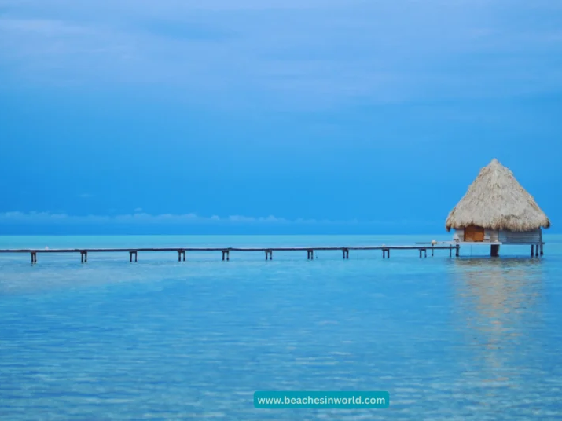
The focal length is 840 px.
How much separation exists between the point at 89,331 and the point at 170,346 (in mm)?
2970

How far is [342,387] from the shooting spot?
11231 millimetres

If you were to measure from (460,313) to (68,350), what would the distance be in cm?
975

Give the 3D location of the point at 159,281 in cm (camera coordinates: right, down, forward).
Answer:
(-483, 285, 3393)

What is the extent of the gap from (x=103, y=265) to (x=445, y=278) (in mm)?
22310

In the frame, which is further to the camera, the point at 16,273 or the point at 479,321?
the point at 16,273

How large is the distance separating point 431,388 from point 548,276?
25.5 metres

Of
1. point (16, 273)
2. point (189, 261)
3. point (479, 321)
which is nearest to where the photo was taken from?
point (479, 321)

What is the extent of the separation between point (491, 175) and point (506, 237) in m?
3.57

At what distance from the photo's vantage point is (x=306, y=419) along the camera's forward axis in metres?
9.67

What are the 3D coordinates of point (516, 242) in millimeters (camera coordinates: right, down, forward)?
(13147, 1777, 46358)

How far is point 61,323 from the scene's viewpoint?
18690 millimetres

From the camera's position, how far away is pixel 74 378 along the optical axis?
11966mm

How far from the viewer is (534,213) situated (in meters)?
46.1

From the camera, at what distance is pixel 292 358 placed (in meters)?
13.6

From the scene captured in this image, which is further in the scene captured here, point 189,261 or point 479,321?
point 189,261

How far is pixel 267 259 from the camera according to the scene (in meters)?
60.2

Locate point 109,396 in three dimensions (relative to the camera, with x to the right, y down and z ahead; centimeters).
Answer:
(-216, 235, 1076)

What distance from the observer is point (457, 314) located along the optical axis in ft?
65.9

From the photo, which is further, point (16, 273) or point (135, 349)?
point (16, 273)

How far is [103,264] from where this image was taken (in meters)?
50.8

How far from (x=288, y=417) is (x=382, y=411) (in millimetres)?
1095

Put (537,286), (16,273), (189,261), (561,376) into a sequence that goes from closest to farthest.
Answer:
1. (561,376)
2. (537,286)
3. (16,273)
4. (189,261)
